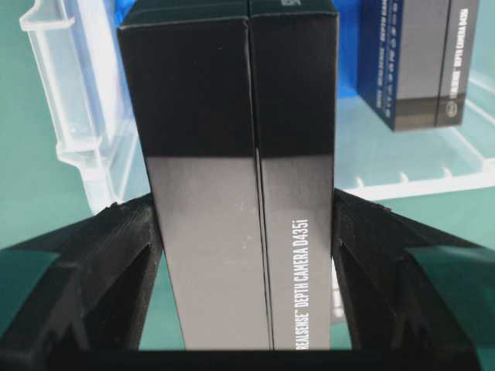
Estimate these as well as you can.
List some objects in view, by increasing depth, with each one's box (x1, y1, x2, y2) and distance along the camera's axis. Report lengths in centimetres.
clear plastic bin: [20, 0, 149, 213], 26.4 cm
clear plastic bin: [335, 0, 495, 201], 35.8 cm

